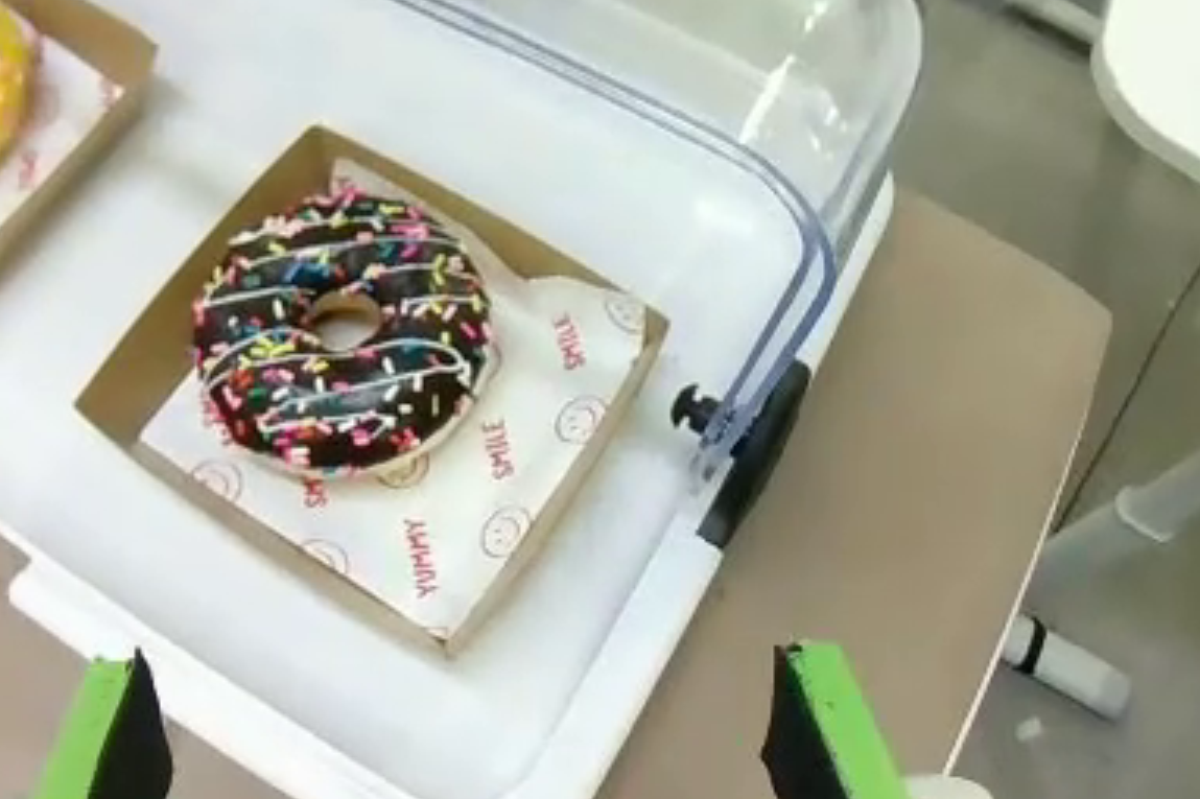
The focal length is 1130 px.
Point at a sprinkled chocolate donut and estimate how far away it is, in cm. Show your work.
Location: (324, 412)
Edge pixels: (210, 406), (471, 270)
Size in the image = sqrt((471 - 210)**2 + (406 - 270)**2) = 294 px
Physical size ~ 9.2 cm
Distance from the camera = focal length * physical size / size in the image = 1130 * 9.2 / 294 = 35.4 cm
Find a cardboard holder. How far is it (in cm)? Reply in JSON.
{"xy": [148, 358], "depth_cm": 35.1}
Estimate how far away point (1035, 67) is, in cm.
165.3
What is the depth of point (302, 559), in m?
0.340
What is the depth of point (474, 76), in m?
0.441
